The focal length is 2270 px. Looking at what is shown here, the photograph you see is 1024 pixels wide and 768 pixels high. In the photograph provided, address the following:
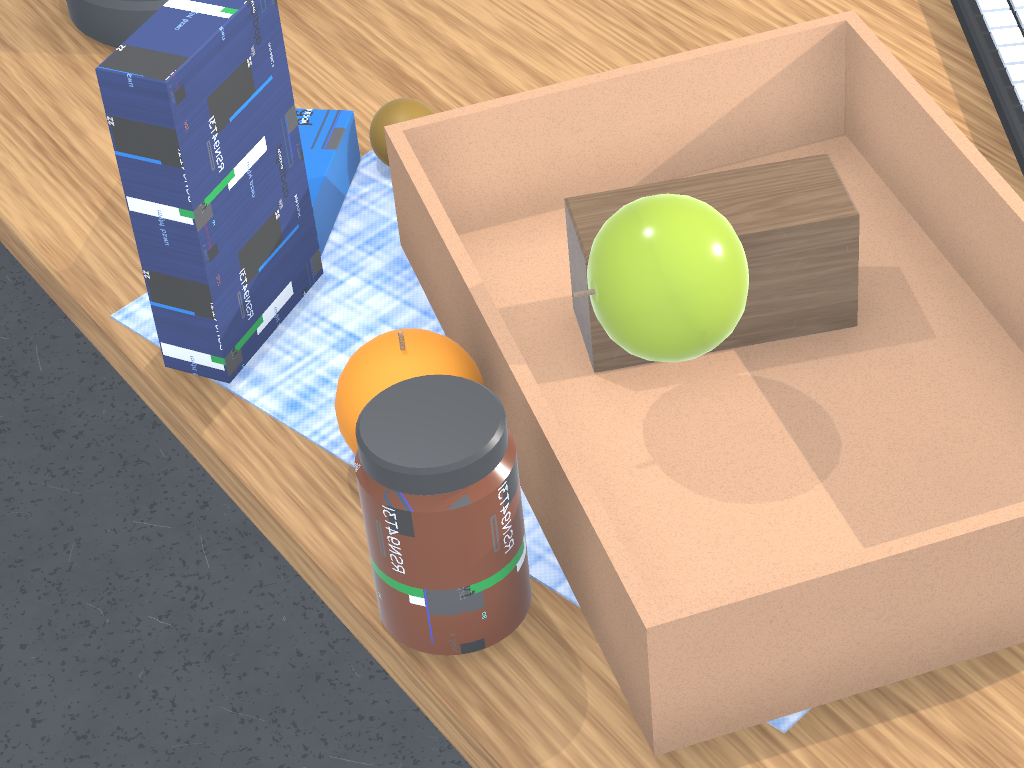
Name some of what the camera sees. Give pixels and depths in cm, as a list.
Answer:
- jar (443,514): 91.5 cm

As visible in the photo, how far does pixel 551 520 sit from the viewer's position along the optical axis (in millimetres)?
1002

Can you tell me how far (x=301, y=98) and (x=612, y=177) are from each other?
21.7 centimetres

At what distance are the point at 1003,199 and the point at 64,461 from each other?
4.659 feet

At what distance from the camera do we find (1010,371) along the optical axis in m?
1.081

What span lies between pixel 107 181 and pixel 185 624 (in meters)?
0.901

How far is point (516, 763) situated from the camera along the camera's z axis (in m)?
0.927

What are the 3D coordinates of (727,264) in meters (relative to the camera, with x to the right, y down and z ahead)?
(0.095, -0.053, 1.001)

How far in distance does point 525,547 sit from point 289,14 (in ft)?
1.781

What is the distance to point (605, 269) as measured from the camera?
1008 millimetres

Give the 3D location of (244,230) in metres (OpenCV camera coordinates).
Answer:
(-0.130, -0.075, 1.106)

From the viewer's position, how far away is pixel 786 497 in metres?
1.028

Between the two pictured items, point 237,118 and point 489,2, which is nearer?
point 237,118

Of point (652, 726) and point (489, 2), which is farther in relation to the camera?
point (489, 2)

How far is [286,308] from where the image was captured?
3.812 feet

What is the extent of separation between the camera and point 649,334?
1004 millimetres

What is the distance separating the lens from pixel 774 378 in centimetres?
109.2

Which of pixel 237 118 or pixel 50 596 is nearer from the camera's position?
pixel 237 118
